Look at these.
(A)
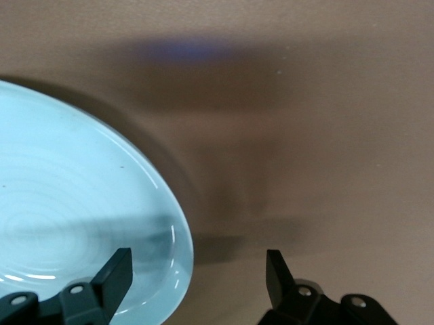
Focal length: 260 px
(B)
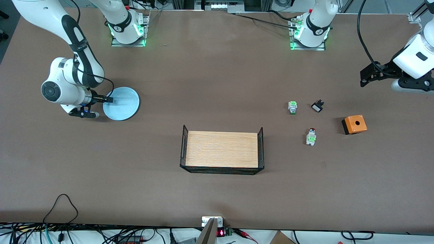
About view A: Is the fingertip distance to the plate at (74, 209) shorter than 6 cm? no
